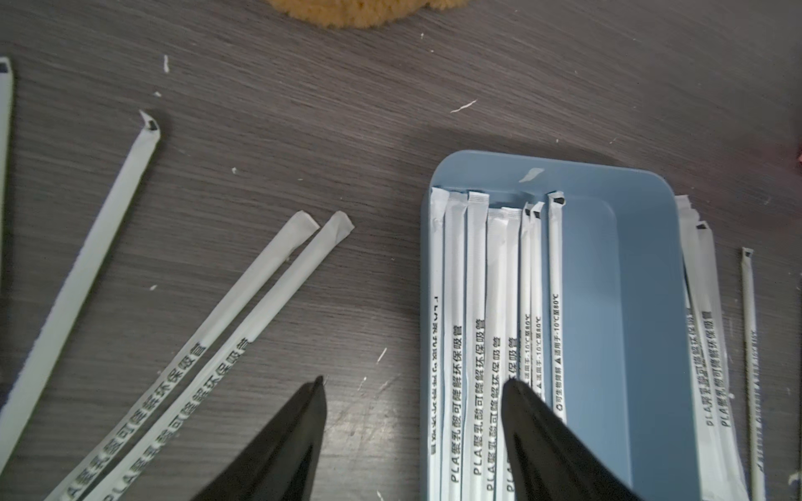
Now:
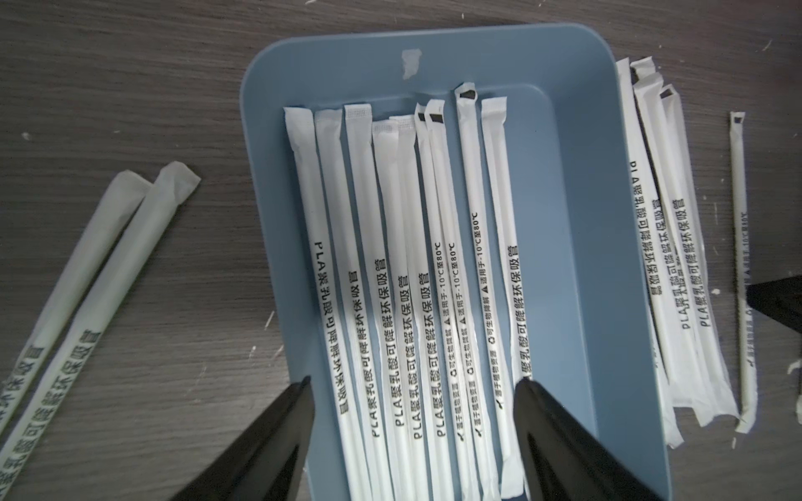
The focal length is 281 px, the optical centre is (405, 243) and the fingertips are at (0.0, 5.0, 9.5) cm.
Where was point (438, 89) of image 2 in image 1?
[537, 191]
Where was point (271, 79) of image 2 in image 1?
[446, 170]
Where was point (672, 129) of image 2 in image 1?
[705, 255]
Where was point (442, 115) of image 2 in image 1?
[539, 213]
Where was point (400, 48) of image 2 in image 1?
[532, 166]
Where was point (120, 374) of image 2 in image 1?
[253, 382]
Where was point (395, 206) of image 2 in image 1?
[499, 279]
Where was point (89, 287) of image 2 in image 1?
[253, 301]
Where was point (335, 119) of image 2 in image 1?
[462, 201]
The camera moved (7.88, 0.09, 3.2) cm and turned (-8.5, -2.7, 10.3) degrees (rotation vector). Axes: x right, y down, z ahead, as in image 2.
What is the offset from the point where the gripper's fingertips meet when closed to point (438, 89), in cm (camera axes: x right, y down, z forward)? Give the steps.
Match in image 1: (537, 191)
Lens distortion: small
Without the rotation = (537, 191) rotated by (8.5, 2.7, -10.3) degrees = (544, 119)
Disparity in x = 544 - 438 = 106 px
Pixels from centre = 544 - 405 = 139 px
Depth = (focal length * move right - pixels from centre * move ahead) / disparity = (281 * 7.88 - 139 * 3.2) / 106 = (2214.28 - 444.8) / 106 = 1769.48 / 106 = 16.7 cm
Right of the camera ~ 1.9 cm
Down from the camera ~ -8.6 cm
Offset = (right, down, depth) - fingertips = (1.9, -8.6, 16.7) - (0.0, 5.0, 9.5) = (1.9, -13.6, 7.2) cm
Between the fingers? no
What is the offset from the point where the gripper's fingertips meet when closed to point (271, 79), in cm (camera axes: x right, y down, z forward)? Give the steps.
Match in image 1: (446, 170)
Lens distortion: small
Without the rotation = (446, 170) rotated by (8.5, 2.7, -10.3) degrees = (444, 115)
Disparity in x = 444 - 271 = 173 px
Pixels from centre = 444 - 405 = 39 px
Depth = (focal length * move right - pixels from centre * move ahead) / disparity = (281 * 7.88 - 39 * 3.2) / 173 = (2214.28 - 124.8) / 173 = 2089.48 / 173 = 12.1 cm
Right of the camera ~ -5.8 cm
Down from the camera ~ -6.6 cm
Offset = (right, down, depth) - fingertips = (-5.8, -6.6, 12.1) - (0.0, 5.0, 9.5) = (-5.8, -11.6, 2.6) cm
Between the fingers? no
